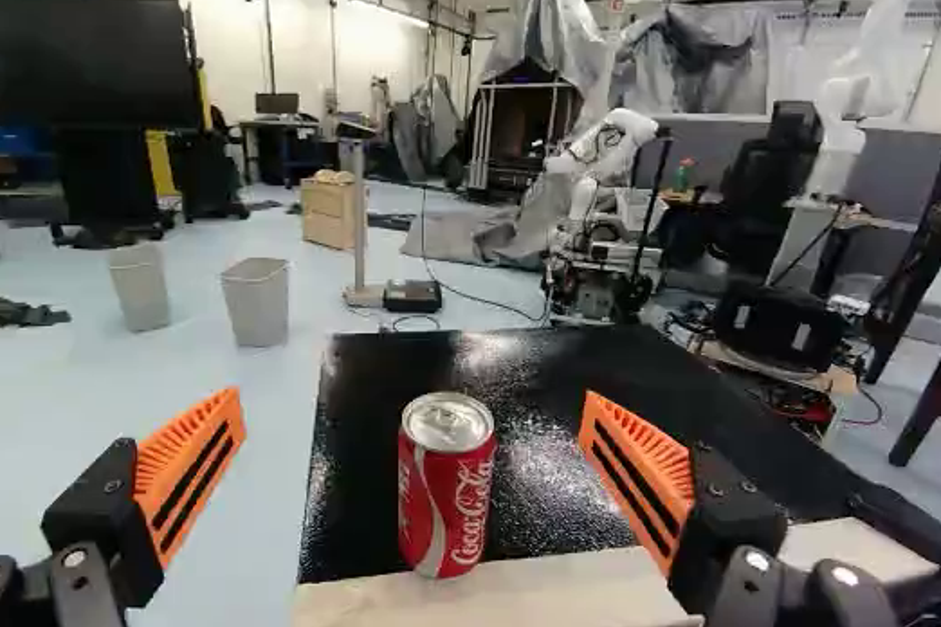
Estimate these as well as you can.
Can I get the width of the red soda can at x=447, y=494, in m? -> 0.06 m
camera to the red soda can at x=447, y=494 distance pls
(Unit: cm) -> 25 cm
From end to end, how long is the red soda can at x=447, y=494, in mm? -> 117 mm
